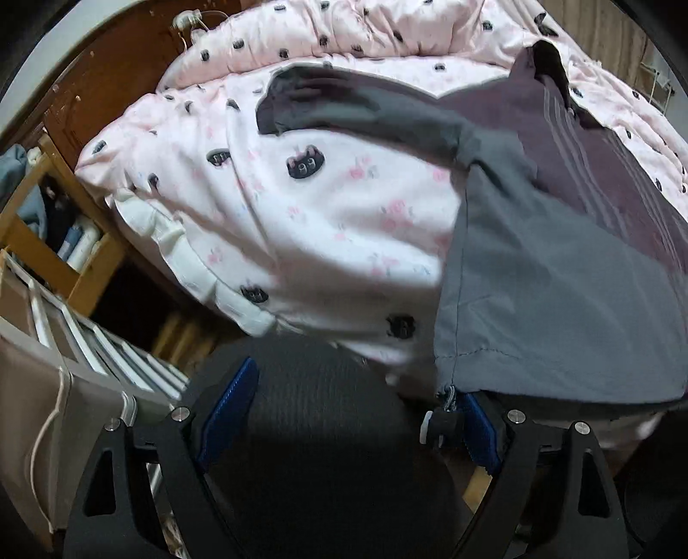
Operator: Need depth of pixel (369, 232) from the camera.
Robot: It's about 0.193 meters away.
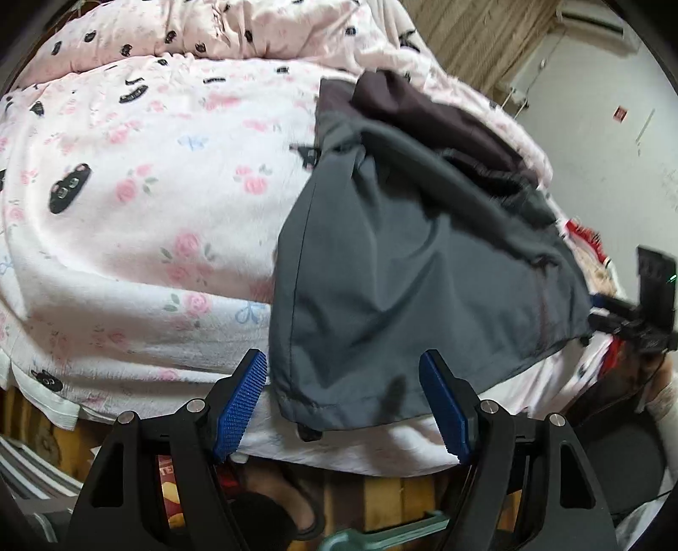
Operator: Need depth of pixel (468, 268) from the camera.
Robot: It's about 0.142 meters away.
